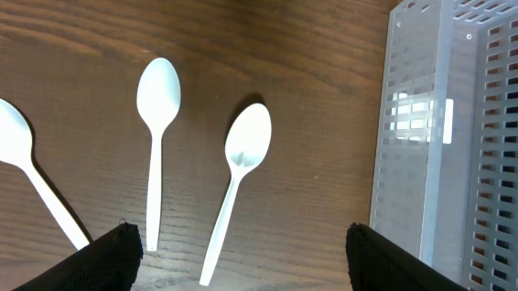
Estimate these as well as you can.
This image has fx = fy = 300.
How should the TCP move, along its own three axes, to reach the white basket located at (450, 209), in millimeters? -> Shift 215 millimeters right, 128 millimeters down and 166 millimeters forward.
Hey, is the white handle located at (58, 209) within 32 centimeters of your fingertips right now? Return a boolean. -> True
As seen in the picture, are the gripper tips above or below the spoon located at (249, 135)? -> In the picture, the gripper tips are below the spoon located at (249, 135).
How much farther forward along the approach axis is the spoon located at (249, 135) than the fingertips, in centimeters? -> It's 16.7 centimeters.
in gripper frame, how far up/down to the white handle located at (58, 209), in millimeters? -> Move 94 millimeters down.
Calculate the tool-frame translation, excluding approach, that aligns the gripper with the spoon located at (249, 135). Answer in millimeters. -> The alignment correction needed for the spoon located at (249, 135) in the end effector's frame is 9 millimeters right and 45 millimeters down.
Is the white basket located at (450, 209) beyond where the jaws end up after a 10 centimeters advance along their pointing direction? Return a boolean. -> True
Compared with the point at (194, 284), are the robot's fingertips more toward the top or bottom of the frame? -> The robot's fingertips are nearer the top of the frame than the point at (194, 284).
